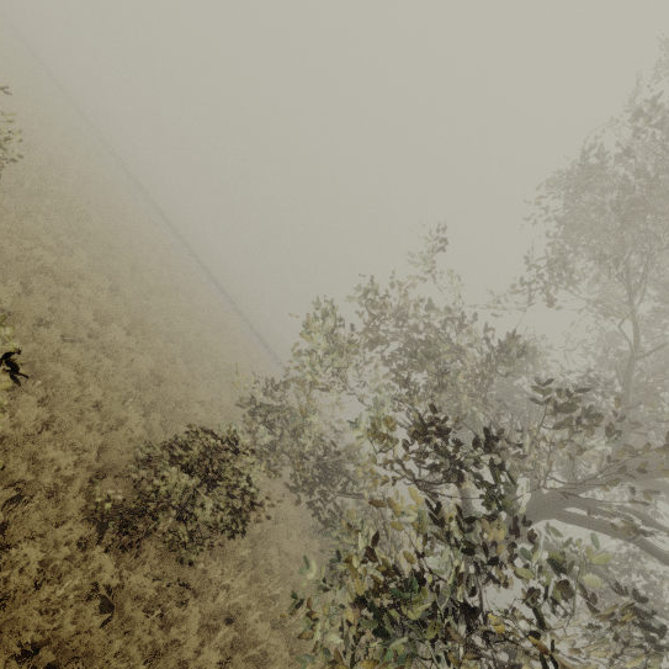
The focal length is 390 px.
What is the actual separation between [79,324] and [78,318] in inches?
42.0

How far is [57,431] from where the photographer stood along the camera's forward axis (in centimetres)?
759

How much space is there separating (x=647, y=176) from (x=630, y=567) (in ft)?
34.0

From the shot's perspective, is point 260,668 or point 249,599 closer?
point 260,668

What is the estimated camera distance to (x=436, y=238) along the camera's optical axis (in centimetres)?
966

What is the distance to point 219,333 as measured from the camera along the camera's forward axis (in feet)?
76.6

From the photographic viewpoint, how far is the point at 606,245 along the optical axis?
9.21m

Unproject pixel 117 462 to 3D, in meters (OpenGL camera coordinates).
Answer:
(-4.34, -2.53, -8.10)

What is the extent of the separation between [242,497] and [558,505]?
7.04 metres

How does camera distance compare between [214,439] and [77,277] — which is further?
[77,277]

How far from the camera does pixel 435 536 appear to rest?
4958 mm

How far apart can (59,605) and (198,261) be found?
28.2 m

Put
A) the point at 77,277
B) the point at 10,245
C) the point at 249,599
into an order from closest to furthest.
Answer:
the point at 249,599 → the point at 10,245 → the point at 77,277

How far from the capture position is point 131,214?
2260 cm

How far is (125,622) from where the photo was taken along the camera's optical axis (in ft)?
20.6

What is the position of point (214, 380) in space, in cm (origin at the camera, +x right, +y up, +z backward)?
(-510, -188, -1699)

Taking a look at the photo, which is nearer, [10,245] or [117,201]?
[10,245]

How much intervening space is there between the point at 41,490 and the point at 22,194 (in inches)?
425

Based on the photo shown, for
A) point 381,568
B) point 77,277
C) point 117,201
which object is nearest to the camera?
point 381,568

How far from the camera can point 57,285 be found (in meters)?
10.9
